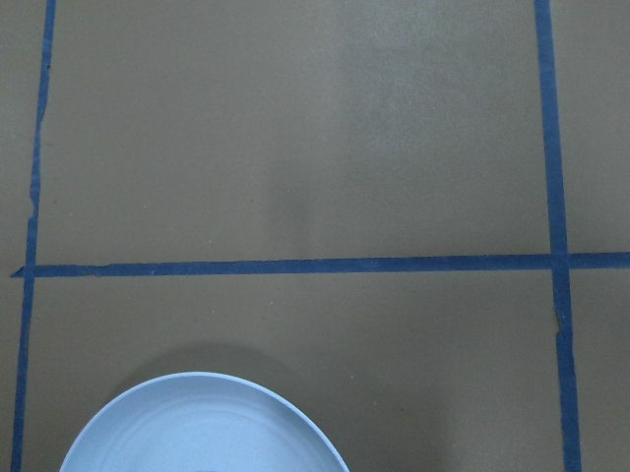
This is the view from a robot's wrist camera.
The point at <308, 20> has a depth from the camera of 0.35m.
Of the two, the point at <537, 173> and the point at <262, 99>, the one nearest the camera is the point at <537, 173>.
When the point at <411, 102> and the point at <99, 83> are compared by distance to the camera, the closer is the point at <411, 102>.
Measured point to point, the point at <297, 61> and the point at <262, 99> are 0.04m apart.
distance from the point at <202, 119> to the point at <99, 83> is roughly 0.10m
